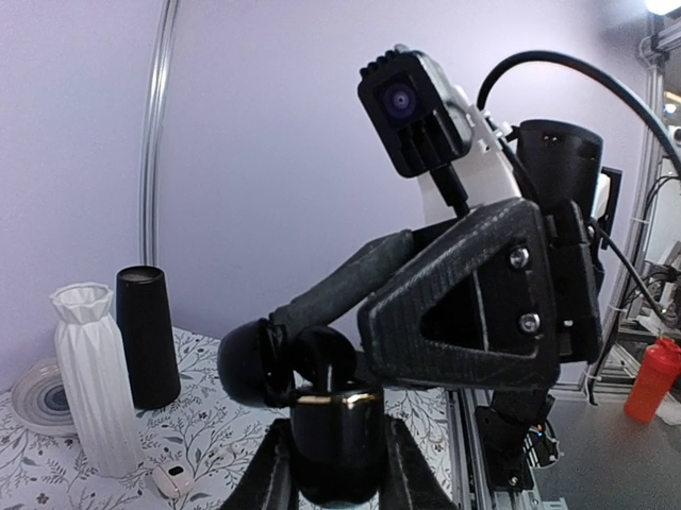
[request] What's the camera depth reading for the charging case at (173,480)? I need it in centimetres.
[reply] Around 33.8 cm
[request] Compute the depth of the wireless bluetooth earbuds at (322,356) in camera coordinates. I need it in centimetres.
[reply] Around 7.9 cm
[request] Now find how far the spot at (454,420) is from the charging case at (173,480). I need it in centimetres.
[reply] Around 44.7 cm
[request] what is distance of the spot at (565,402) to the camera
I need it in centimetres.
[reply] Around 59.1 cm
